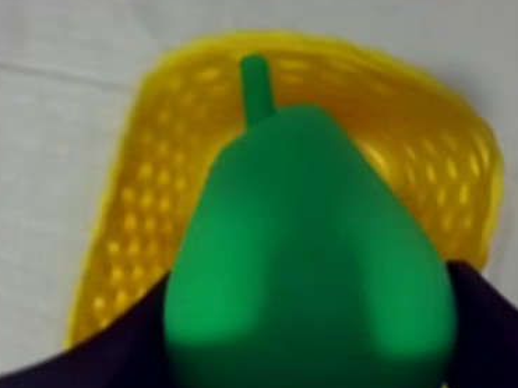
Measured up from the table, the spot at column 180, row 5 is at 0.0 inches.
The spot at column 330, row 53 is 4.0 inches above the table.
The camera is 13.2 inches above the table.
